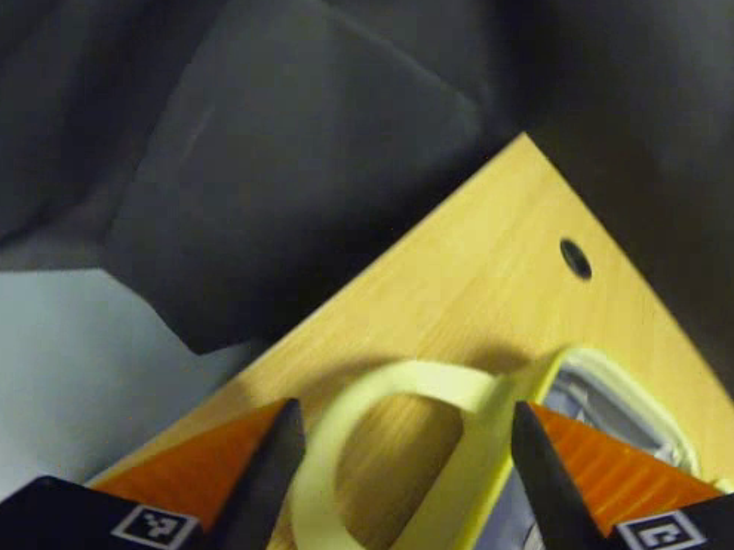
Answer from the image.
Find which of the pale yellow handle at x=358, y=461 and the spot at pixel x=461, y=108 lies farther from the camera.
the spot at pixel x=461, y=108
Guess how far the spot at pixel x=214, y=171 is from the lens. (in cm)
approximately 73.5 cm
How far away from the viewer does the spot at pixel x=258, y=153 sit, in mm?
approximately 699 mm
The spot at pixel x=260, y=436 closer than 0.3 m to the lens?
yes
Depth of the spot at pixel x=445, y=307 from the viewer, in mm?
approximately 333 mm
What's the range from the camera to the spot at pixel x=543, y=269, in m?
approximately 0.447 m
